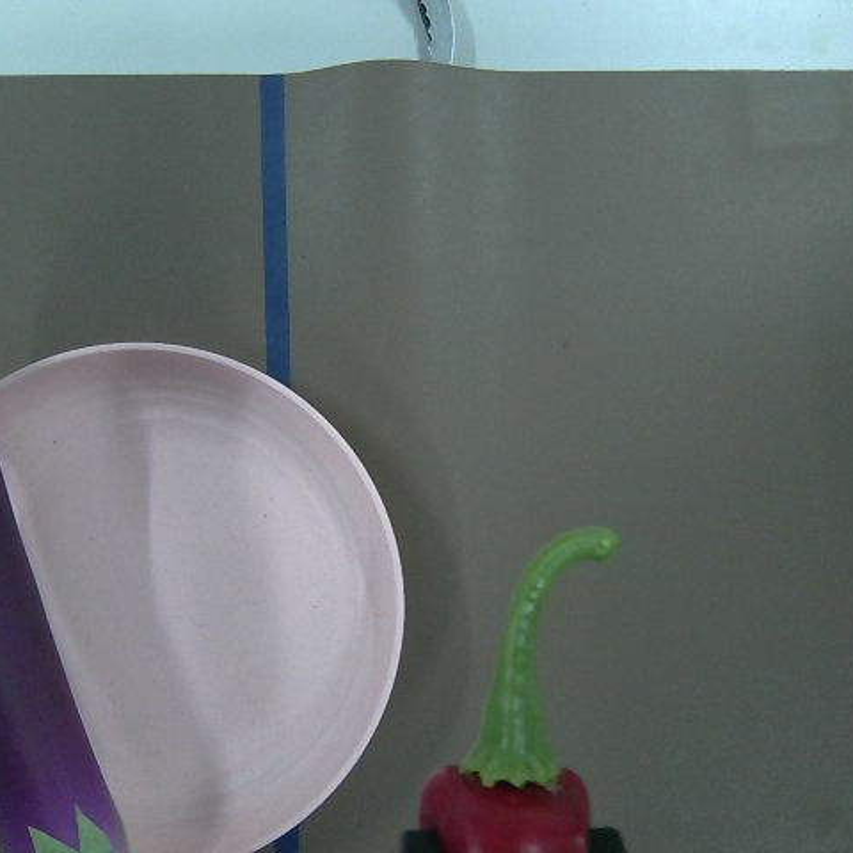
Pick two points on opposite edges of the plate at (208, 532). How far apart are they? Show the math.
Physical size ≈ 18.9 cm
Opposite edges: (147, 345), (299, 821)
Size in the image = √((299 − 147)² + (821 − 345)²) = 500 px
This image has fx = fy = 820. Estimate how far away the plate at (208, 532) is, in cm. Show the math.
Distance from the camera = focal length × physical size / size in the image = 820 × 18.9 / 500 = 31.0 cm
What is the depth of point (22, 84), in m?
0.344
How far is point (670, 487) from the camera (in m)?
0.346
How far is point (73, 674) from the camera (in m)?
0.332
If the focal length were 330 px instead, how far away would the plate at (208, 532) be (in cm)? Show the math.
Distance from the camera = focal length × physical size / size in the image = 330 × 18.9 / 500 = 12.5 cm
